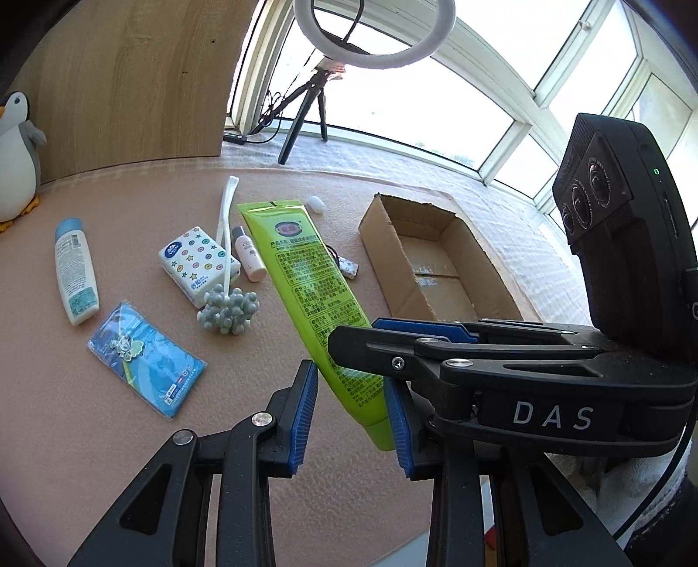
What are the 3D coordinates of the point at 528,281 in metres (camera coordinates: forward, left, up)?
(0.560, -0.443, 0.041)

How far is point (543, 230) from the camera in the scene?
1009 mm

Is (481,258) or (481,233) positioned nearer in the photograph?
(481,258)

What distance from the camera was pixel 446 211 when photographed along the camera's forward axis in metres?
0.399

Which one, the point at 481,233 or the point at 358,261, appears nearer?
the point at 358,261

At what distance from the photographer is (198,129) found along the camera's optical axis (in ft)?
1.063

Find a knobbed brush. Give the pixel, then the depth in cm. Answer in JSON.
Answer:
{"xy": [229, 305], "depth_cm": 19.9}

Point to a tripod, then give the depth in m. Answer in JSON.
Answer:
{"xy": [306, 108], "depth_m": 0.389}

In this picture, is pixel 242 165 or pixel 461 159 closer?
pixel 242 165

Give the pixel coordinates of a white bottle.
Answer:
[74,271]

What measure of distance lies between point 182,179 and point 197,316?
0.252 metres

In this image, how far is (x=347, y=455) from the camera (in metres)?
0.200

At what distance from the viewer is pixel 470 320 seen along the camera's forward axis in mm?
361

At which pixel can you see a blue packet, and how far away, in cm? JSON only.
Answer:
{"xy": [145, 357], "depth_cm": 17.3}

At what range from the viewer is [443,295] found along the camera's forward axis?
36.7cm

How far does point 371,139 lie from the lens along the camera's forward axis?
0.634 m

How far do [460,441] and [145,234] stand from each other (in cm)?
34.5

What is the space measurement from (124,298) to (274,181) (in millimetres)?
283

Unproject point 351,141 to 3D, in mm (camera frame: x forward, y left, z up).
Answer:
(604, -3, 397)

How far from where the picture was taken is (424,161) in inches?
29.42

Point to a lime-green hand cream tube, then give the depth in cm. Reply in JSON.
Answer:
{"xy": [300, 271], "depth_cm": 13.3}

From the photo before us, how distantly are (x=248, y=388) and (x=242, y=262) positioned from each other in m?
0.129

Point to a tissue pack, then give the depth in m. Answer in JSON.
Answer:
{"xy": [196, 261], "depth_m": 0.216}
